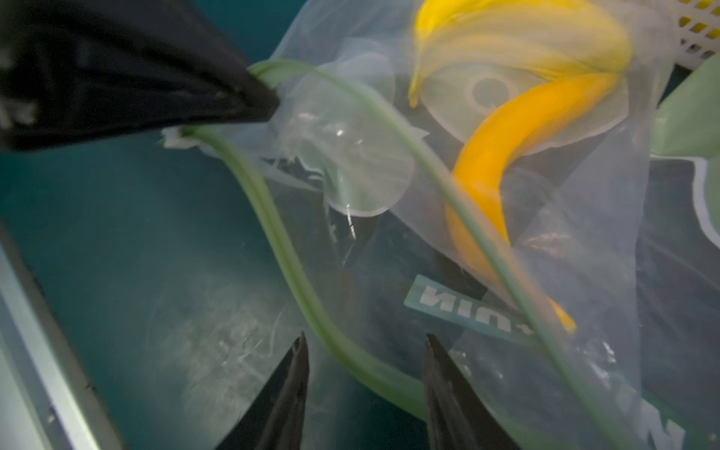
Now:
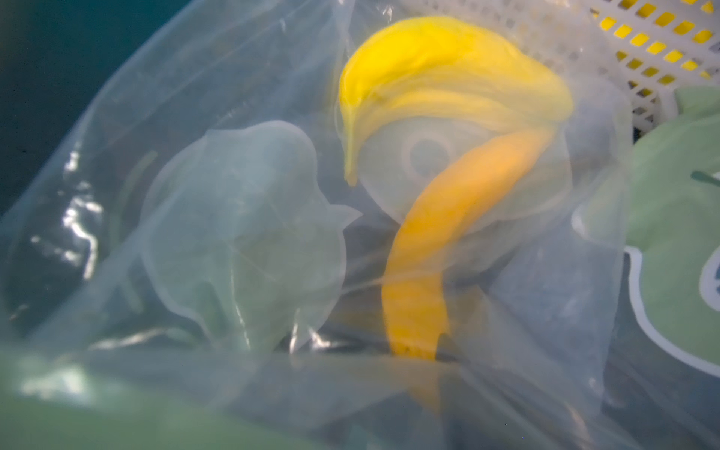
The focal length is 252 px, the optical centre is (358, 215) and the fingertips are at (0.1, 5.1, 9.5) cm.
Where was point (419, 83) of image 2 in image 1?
[484, 25]
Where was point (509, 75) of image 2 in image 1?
[569, 17]
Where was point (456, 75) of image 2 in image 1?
[518, 18]
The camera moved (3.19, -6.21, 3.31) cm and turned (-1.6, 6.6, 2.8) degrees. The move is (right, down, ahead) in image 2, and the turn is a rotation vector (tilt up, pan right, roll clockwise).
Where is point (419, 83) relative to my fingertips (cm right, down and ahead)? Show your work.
Same point in image 1: (484, 25)
Lens distortion: small, but non-square pixels can throw off triangulation
Depth ≈ 16.8 cm
Right of the camera ≈ 4.1 cm
Down from the camera ≈ -8.2 cm
From the fingertips = (right, down, depth) - fingertips = (4.1, -8.2, 16.8) - (0.1, 5.1, 9.5) = (4.0, -13.3, 7.3) cm
Would closing now pinch that exact spot? no
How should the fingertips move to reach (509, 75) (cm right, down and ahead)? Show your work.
Same point in image 1: (569, 17)
Lens distortion: small, but non-square pixels can throw off triangulation
Depth ≈ 16.9 cm
Right of the camera ≈ 10.1 cm
Down from the camera ≈ -8.7 cm
From the fingertips = (right, down, depth) - fingertips = (10.1, -8.7, 16.9) - (0.1, 5.1, 9.5) = (10.0, -13.8, 7.4) cm
Would closing now pinch that exact spot? no
